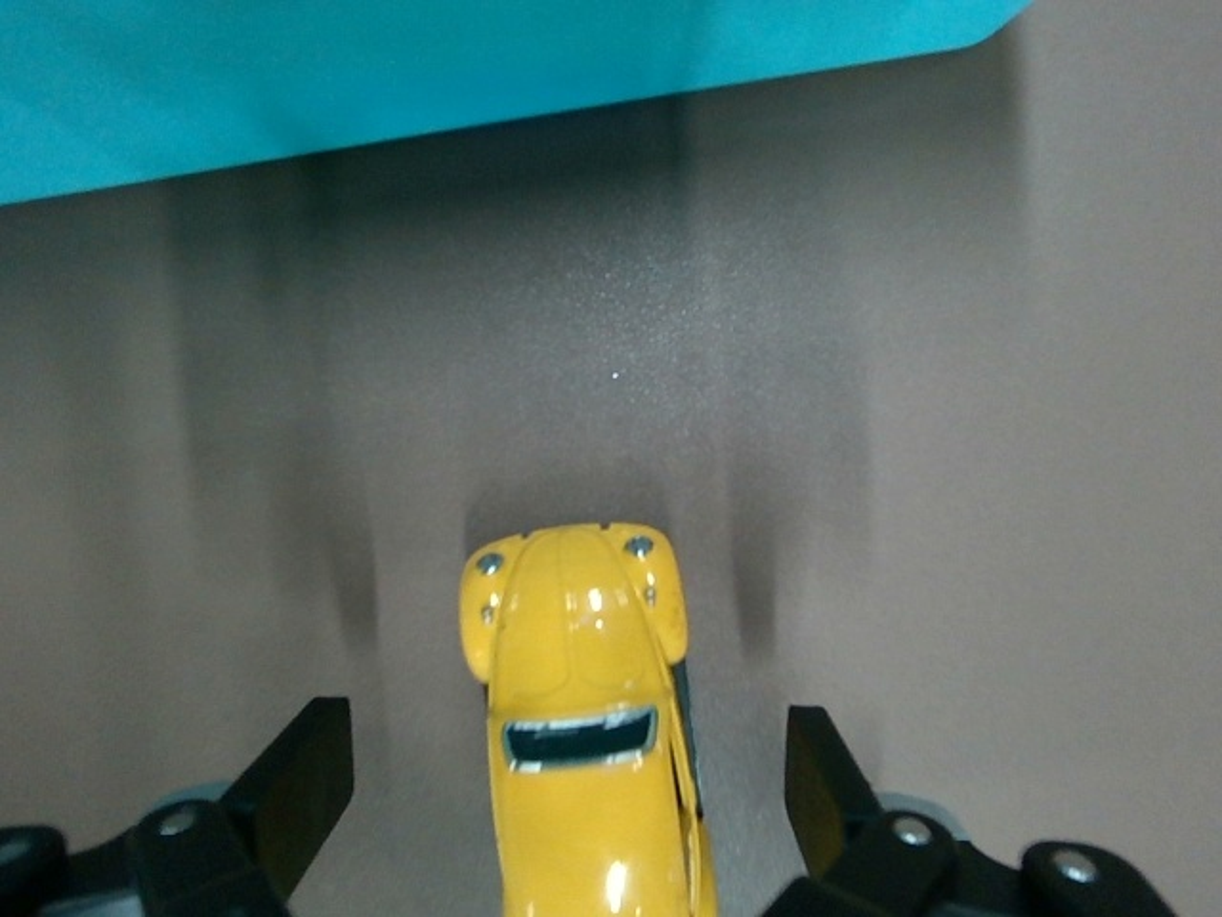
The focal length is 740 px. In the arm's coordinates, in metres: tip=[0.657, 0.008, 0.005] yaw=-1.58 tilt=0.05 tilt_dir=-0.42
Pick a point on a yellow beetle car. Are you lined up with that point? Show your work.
Yellow beetle car: pixel (583, 738)
Going straight down, the gripper lands at: (570, 746)
Offset right in the picture: about 0.004 m
Offset up in the picture: about 0.014 m
Picture right, in the arm's axes = (cos(yaw), sin(yaw)) = (cos(-1.58), sin(-1.58)) = (-0.009, -1.000)
Picture up, in the arm's axes = (-sin(yaw), cos(yaw)) = (1.000, -0.009)
Move = offset right * picture right + offset up * picture up = 0.004 * (-0.009, -1.000) + 0.014 * (1.000, -0.009) = (0.014, -0.004) m
Goal = tip + move = (0.657, 0.008) + (0.014, -0.004) = (0.671, 0.004) m
Distance to move = sqrt(0.014^2 + (-0.004)^2) = 0.015 m
Lined up (within 0.02 m)? 0.015 < 0.02, so yes
